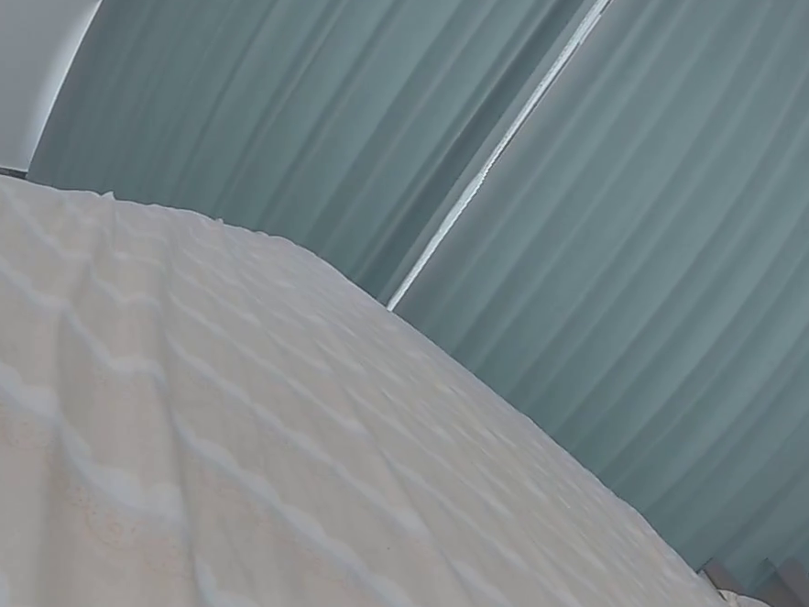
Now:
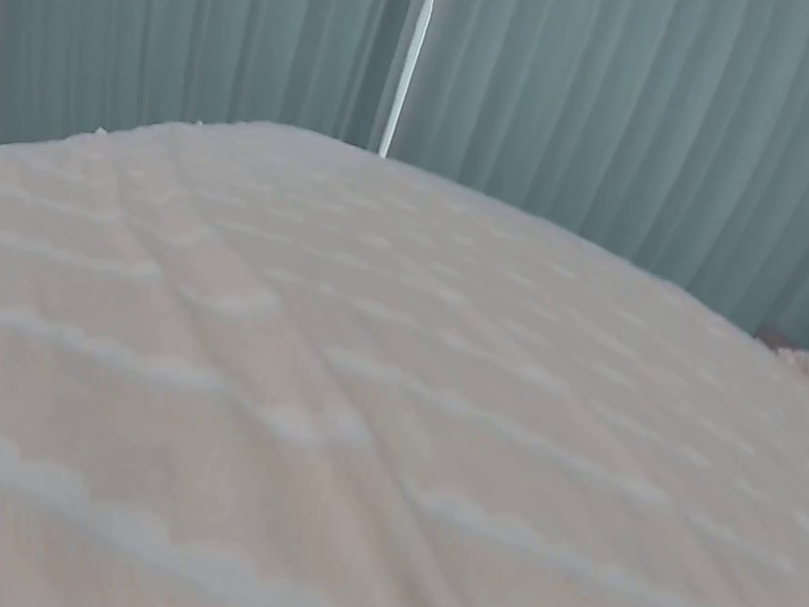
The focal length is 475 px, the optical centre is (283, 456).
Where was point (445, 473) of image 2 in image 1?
out of view
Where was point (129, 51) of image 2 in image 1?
[191, 125]
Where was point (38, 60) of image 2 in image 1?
[106, 99]
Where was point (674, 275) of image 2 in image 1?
[638, 494]
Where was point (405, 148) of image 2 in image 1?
[413, 306]
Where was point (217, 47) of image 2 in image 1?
[272, 151]
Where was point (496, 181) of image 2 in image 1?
[491, 361]
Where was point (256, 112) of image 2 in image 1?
[287, 225]
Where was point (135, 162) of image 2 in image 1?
[123, 242]
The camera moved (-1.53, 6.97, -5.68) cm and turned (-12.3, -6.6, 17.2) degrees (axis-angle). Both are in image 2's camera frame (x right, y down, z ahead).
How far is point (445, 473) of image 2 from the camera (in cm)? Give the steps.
Same point in image 1: out of view, so can't triangulate
Depth ≈ 18.8 cm
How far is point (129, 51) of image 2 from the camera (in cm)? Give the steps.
Same point in image 1: (191, 125)
Lens distortion: too large to triangulate
Depth ≈ 124.2 cm
